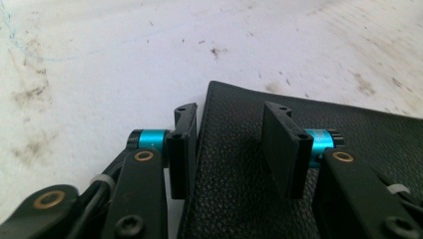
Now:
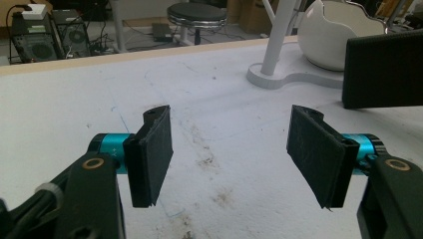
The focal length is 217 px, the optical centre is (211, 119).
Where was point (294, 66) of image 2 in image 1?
out of view
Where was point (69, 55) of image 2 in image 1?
out of view
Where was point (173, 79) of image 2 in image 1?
out of view
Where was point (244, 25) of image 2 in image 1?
out of view
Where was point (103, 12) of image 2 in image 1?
out of view
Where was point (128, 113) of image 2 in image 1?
out of view
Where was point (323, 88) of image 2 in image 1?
out of view
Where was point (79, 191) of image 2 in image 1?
on the gripper
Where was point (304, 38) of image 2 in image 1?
out of view
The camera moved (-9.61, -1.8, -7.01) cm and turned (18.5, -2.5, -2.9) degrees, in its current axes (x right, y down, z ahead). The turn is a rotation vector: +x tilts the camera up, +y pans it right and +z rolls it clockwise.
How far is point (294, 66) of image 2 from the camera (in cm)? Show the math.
Match in image 1: out of view, so can't triangulate
Estimated depth ≈ 36.5 cm
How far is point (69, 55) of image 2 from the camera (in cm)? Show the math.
Match in image 1: out of view, so can't triangulate
Estimated depth ≈ 127.4 cm
